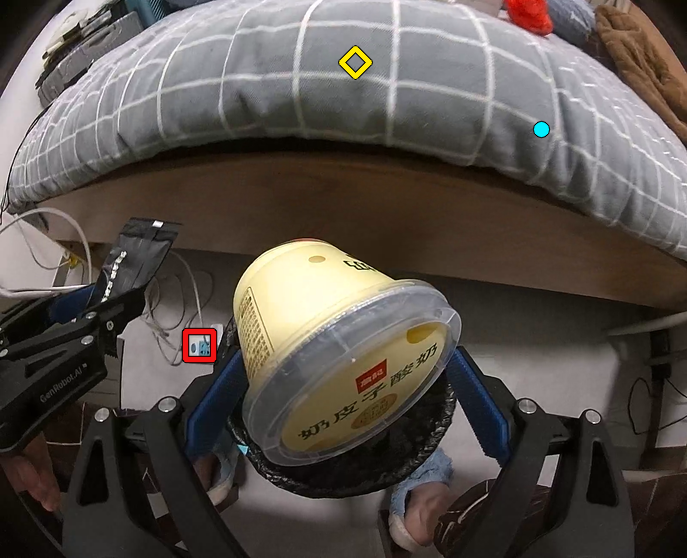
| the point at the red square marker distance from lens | 0.51 metres |
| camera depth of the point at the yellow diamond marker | 0.10 metres |
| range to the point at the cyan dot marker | 0.10 metres |
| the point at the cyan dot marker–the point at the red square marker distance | 0.64 metres |
